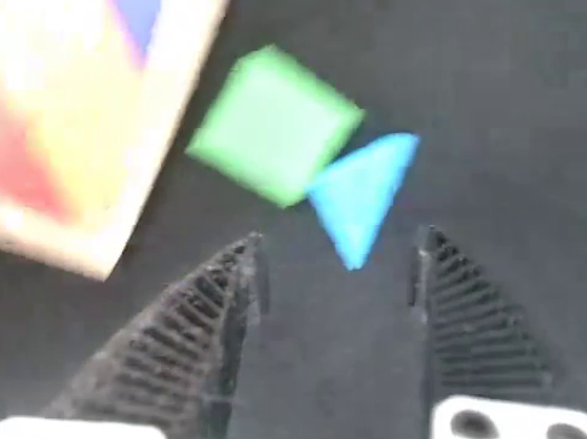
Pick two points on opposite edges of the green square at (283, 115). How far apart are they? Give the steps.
True span ≈ 4.2 cm
Opposite edges: (244, 184), (310, 71)
Span in the image = √((310 − 244)² + (184 − 71)²) = 131 px
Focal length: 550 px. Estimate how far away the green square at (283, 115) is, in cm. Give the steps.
Distance from the camera = focal length × true span ÷ span in the image = 550 × 4.2 ÷ 131 = 17.6 cm
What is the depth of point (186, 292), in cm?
10.6
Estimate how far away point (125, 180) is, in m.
0.170
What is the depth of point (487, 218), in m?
0.194
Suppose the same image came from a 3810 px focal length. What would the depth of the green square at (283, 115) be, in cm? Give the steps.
Distance from the camera = focal length × true span ÷ span in the image = 3810 × 4.2 ÷ 131 = 122.2 cm
